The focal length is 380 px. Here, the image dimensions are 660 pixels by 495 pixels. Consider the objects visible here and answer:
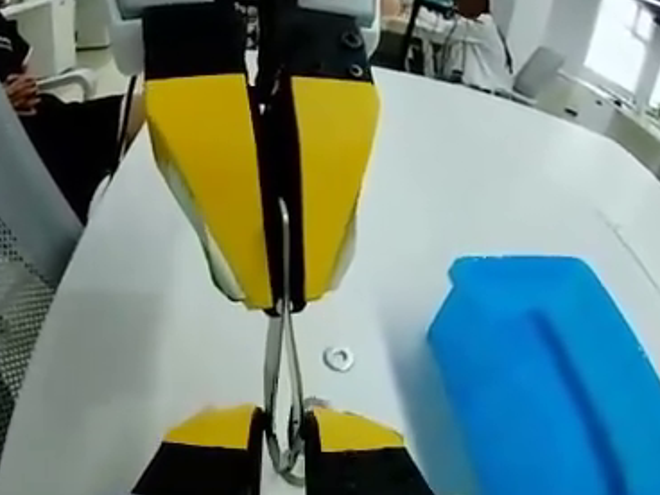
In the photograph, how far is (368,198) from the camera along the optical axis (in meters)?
0.318

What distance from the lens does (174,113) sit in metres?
0.066

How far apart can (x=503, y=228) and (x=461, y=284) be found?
182 millimetres

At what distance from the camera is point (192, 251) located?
229mm

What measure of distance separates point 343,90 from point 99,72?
3.342 metres

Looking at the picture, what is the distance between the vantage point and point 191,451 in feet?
0.241

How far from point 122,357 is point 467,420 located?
6.94 inches

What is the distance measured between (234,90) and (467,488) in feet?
0.622

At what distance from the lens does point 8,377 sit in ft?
0.497

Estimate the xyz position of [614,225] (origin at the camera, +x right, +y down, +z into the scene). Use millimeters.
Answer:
(394, -27, 413)

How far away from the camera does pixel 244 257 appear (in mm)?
70

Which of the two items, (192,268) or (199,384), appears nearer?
(199,384)

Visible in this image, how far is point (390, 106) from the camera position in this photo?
52.2 cm

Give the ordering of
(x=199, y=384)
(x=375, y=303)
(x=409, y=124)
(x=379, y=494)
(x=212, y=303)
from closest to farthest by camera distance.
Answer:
1. (x=379, y=494)
2. (x=199, y=384)
3. (x=212, y=303)
4. (x=375, y=303)
5. (x=409, y=124)

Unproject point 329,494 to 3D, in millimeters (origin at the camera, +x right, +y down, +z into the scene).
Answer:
(1, 51, 66)

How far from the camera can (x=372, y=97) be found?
8.1cm

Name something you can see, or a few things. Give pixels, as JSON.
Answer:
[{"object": "tweezers", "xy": [282, 363]}]

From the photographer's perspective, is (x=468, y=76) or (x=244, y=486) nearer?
(x=244, y=486)
